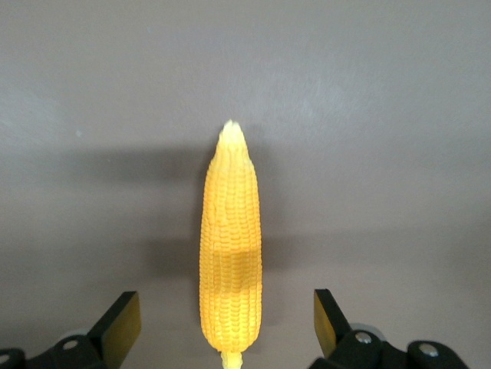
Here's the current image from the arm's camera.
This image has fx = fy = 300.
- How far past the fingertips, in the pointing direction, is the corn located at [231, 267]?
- 4.9 centimetres
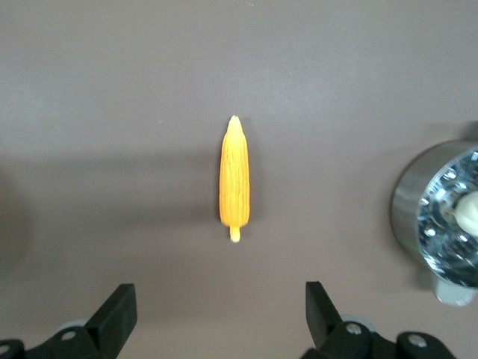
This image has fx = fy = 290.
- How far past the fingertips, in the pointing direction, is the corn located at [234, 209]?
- 29.8 centimetres
